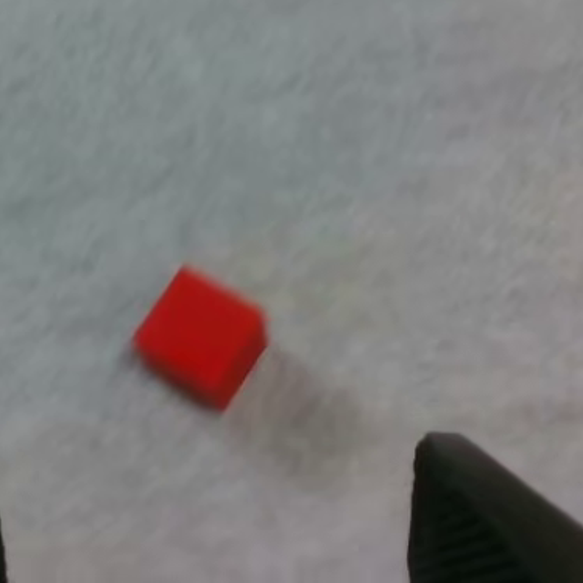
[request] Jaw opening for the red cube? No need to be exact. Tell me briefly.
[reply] Just about 2 in.
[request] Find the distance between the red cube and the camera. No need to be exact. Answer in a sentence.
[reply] The camera is 15 in from the red cube.
